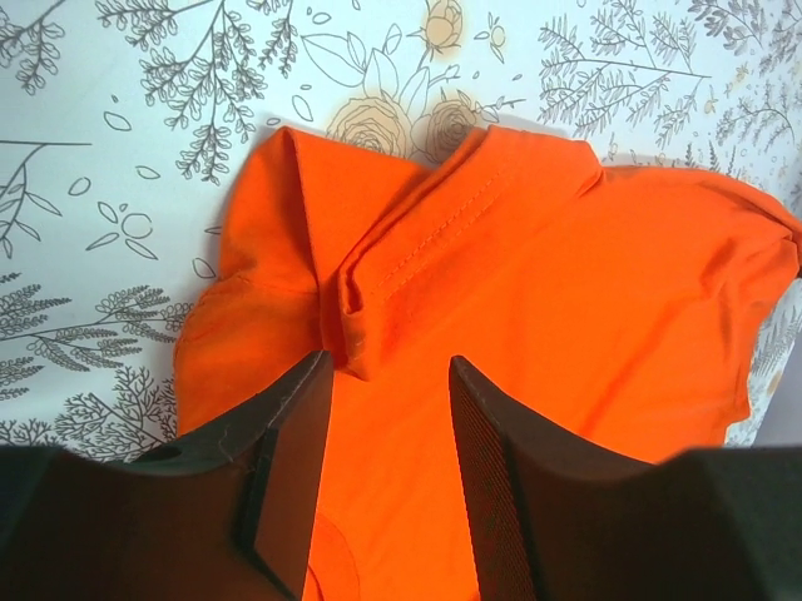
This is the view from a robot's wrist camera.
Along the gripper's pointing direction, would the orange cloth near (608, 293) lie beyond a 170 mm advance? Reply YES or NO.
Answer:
NO.
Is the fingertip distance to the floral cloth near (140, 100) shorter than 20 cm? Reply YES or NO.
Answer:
YES.
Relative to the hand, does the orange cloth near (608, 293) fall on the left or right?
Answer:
Hmm, right.
